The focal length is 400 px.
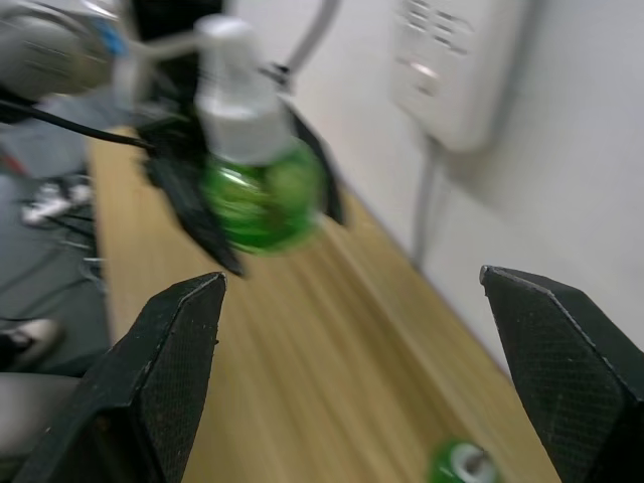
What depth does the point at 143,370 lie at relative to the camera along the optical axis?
6.1 cm

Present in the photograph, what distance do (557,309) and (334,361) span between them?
0.281m

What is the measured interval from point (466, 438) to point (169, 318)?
292 millimetres

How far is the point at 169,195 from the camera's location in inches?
6.36

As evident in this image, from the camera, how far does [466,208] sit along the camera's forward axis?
1.040 ft

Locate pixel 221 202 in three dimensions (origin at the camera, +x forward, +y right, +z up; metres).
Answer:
(0.151, -0.038, 0.015)

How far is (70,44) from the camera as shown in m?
0.242

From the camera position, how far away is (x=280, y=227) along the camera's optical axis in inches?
6.09

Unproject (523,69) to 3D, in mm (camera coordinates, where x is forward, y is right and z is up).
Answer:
(218, 114, 97)

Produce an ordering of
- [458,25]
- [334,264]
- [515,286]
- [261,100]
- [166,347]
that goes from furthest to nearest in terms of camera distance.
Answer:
[334,264], [458,25], [261,100], [515,286], [166,347]

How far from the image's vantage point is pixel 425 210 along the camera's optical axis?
1.249 ft

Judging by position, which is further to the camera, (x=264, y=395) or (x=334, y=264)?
(x=334, y=264)

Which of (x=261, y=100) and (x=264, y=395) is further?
(x=264, y=395)

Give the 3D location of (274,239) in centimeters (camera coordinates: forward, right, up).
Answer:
(15.7, -1.9, 0.1)

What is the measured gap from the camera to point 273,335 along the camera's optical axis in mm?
355

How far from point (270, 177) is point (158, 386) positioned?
9.5 centimetres

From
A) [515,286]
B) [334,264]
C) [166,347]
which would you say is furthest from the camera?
[334,264]

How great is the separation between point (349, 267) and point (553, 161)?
0.223 metres

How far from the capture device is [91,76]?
0.851ft

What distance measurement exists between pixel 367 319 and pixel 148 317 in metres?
0.304

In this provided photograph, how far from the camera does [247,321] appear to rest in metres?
0.366

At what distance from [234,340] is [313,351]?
7.1 centimetres
